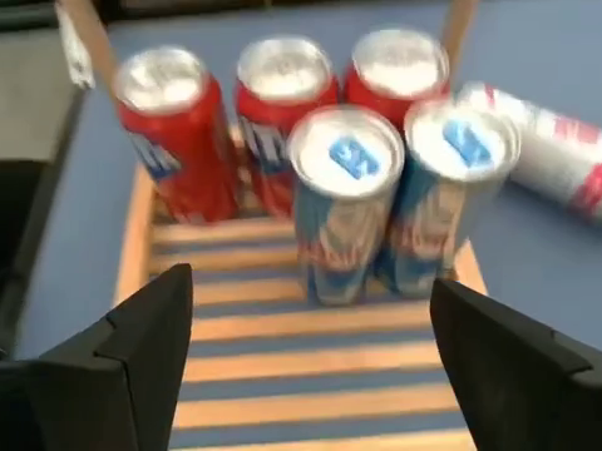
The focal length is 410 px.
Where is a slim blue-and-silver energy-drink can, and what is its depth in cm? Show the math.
Location: (345, 142)
Endpoints: (294, 209), (391, 200)
Apparent span = sqrt((391 - 294)**2 + (209 - 200)**2) = 97 px
Real span ~ 4.7 cm
Depth = focal length * real span / apparent span = 410 * 4.7 / 97 = 19.9 cm
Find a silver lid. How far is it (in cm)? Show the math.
Location: (400, 63)
Endpoints: (353, 63), (447, 63)
Apparent span = 447 - 353 = 94 px
Real span ~ 5.4 cm
Depth = focal length * real span / apparent span = 410 * 5.4 / 94 = 23.6 cm
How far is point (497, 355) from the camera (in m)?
0.079
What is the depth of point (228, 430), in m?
0.250
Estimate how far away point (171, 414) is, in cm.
8.8
